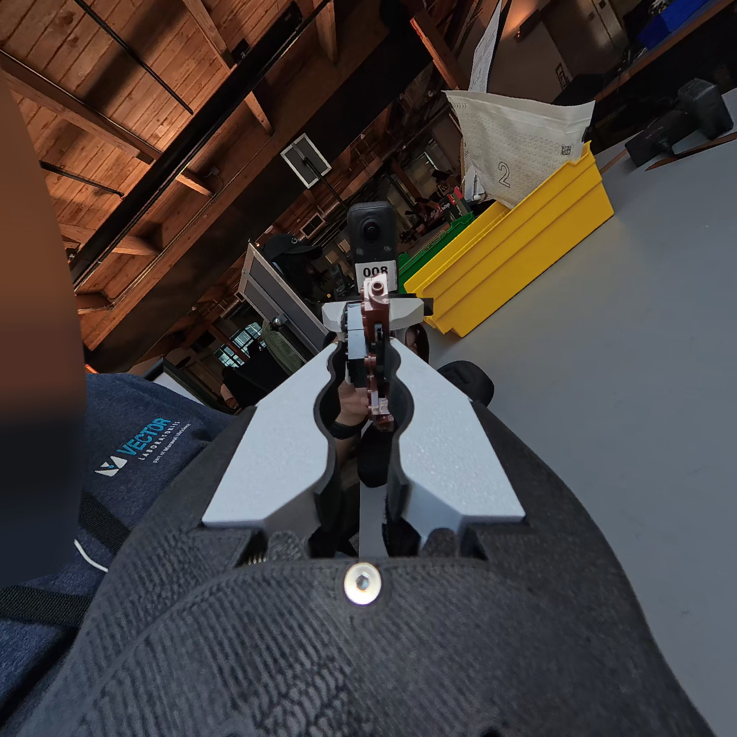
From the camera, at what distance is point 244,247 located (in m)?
4.872

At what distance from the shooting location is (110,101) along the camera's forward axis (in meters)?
2.752

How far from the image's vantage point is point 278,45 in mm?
3029

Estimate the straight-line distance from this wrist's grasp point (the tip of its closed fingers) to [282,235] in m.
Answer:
1.107

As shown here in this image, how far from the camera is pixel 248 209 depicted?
4736 mm

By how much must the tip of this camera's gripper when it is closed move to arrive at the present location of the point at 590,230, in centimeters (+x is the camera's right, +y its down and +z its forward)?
(31.4, -18.1, 28.3)

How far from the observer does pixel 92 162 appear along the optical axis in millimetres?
3099

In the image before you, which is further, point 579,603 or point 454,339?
point 454,339

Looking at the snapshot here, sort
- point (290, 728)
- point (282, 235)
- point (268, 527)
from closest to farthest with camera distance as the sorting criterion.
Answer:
1. point (290, 728)
2. point (268, 527)
3. point (282, 235)

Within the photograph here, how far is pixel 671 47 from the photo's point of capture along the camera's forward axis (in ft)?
4.850

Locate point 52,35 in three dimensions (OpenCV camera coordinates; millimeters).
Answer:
(-2167, -2286, 2122)

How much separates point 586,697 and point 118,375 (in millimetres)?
493

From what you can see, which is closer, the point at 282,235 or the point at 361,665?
the point at 361,665

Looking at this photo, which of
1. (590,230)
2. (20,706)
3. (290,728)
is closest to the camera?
(290,728)

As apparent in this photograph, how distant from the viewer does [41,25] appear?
2.043m

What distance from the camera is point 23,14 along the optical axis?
1.940 metres

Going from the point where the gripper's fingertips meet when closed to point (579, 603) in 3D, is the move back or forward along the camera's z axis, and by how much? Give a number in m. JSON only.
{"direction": "back", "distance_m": 0.102}

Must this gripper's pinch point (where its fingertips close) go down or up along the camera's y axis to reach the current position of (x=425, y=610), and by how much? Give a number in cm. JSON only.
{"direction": "down", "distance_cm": 5.0}

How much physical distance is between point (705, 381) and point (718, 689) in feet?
0.487

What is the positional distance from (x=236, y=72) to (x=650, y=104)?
3.474m

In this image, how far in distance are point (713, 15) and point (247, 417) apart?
7.353 feet

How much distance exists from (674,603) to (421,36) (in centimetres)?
614.2

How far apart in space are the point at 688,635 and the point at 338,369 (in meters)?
0.165

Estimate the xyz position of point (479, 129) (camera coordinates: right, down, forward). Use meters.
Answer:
(0.181, -0.391, 0.506)

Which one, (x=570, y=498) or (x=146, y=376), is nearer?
(x=570, y=498)

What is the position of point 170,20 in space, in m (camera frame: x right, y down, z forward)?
(-1.660, -2.910, 2.589)

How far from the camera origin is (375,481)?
33.2 centimetres
